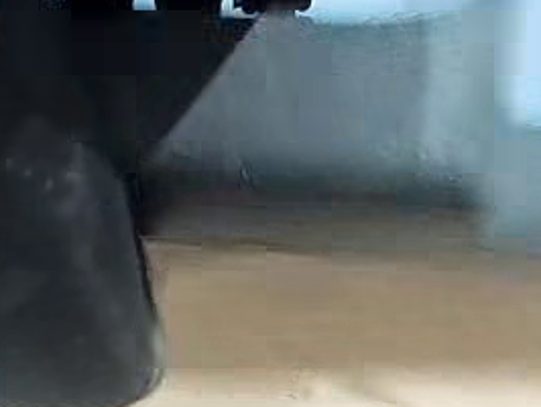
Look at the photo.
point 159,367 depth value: 104 millimeters
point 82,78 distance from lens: 68 millimeters
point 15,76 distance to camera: 55 millimeters
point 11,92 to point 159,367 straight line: 62 millimeters
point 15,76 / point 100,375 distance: 52 millimeters
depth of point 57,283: 73 millimeters
